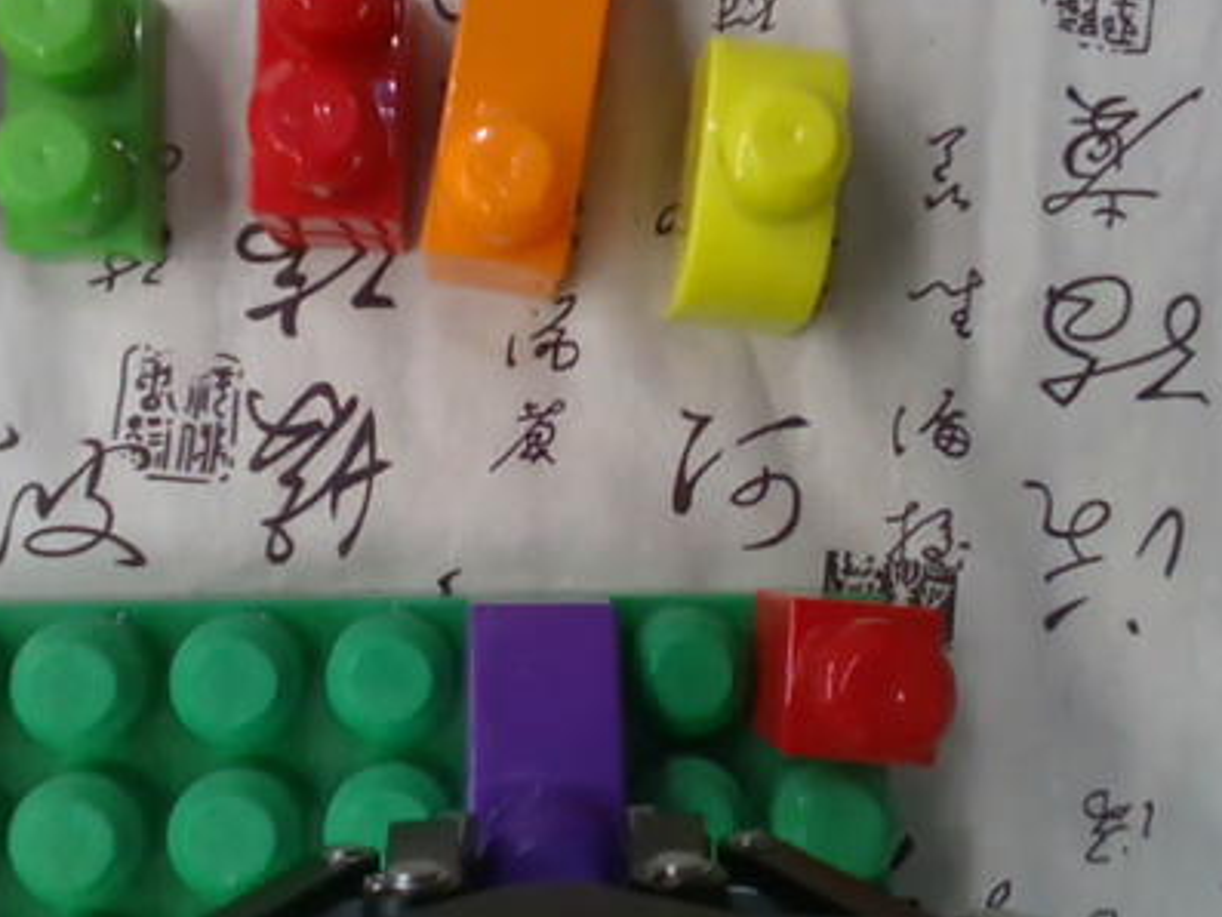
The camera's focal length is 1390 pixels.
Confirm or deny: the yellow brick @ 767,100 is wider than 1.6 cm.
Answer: Yes.
